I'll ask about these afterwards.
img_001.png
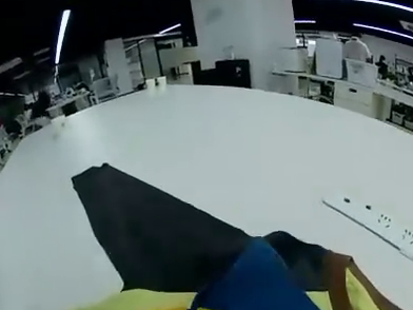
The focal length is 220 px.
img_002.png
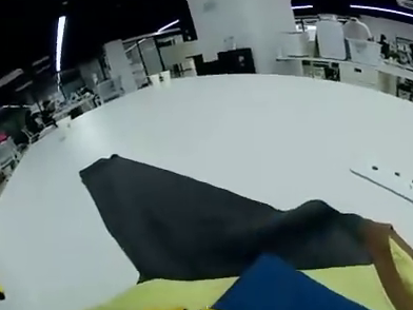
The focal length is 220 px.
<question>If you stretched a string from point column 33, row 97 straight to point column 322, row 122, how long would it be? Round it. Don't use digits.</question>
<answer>Six hundred five centimetres</answer>
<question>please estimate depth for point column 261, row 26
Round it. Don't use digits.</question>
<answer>Two hundred twenty-six centimetres</answer>
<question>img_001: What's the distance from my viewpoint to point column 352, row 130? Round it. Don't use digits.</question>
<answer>Fifty-two centimetres</answer>
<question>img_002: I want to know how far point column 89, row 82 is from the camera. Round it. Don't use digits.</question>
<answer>Four hundred eighty-nine centimetres</answer>
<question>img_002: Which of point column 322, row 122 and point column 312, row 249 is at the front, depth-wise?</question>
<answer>Point column 312, row 249</answer>
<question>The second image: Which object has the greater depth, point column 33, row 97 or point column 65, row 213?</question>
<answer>Point column 33, row 97</answer>
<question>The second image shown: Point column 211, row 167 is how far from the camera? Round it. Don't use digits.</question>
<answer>Twenty-nine centimetres</answer>
